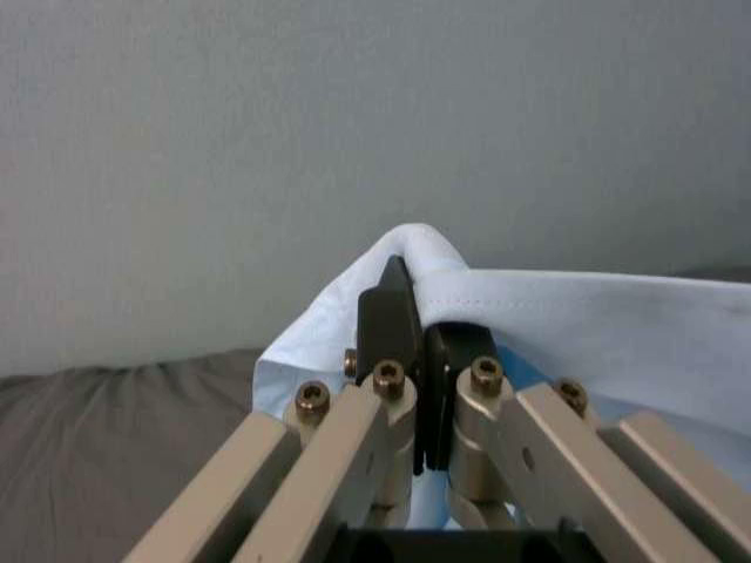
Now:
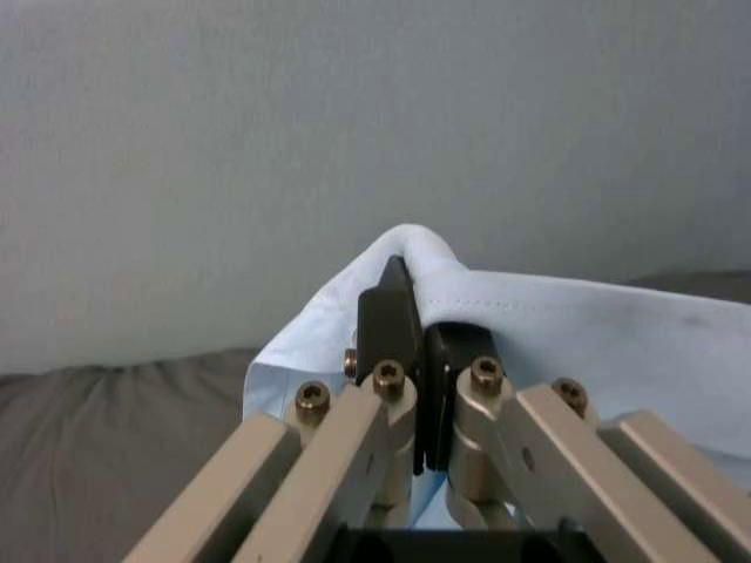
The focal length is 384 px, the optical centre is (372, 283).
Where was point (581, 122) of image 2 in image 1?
[605, 107]
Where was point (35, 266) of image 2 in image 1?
[33, 267]
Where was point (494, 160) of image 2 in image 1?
[510, 149]
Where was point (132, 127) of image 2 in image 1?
[126, 121]
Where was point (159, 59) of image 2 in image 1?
[152, 47]
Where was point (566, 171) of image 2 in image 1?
[588, 161]
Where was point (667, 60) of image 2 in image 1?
[703, 35]
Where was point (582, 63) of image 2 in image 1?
[608, 42]
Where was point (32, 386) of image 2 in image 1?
[34, 388]
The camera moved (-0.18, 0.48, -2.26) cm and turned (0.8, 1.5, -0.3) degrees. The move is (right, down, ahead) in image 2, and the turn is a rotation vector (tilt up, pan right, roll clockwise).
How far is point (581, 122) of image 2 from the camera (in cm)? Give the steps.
Same point in image 1: (605, 107)
Lens distortion: small, but non-square pixels can throw off triangulation
Depth by eye ≈ 40.5 cm
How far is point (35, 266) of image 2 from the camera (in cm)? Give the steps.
Same point in image 1: (33, 267)
Lens distortion: small
Without the rotation = (33, 267) rotated by (-0.8, -1.5, 0.3) degrees = (15, 270)
Parallax in x = 15 − 35 = -20 px
Pixels from centre = 15 − 372 = -357 px
Depth = (focal length × move right − pixels from centre × move ahead) ÷ parallax = (384 × (-0.18) − (-357) × (-2.26)) ÷ (-20) = (-69.12 − 806.82) ÷ (-20) = -875.94 ÷ (-20) = 43.8 cm
